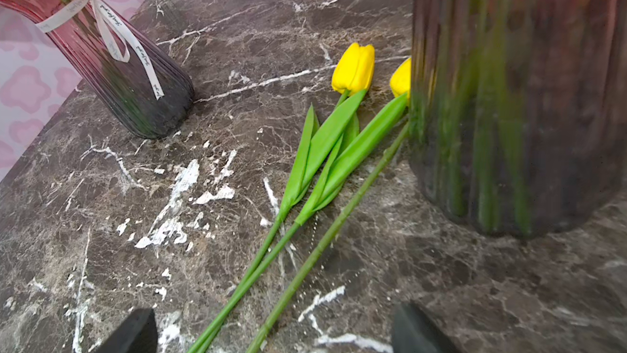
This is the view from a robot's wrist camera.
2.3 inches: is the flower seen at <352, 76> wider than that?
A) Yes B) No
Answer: B)
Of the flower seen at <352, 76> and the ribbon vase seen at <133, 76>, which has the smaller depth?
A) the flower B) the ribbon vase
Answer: A)
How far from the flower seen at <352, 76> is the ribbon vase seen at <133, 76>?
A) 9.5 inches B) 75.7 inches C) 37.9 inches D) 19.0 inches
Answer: A)
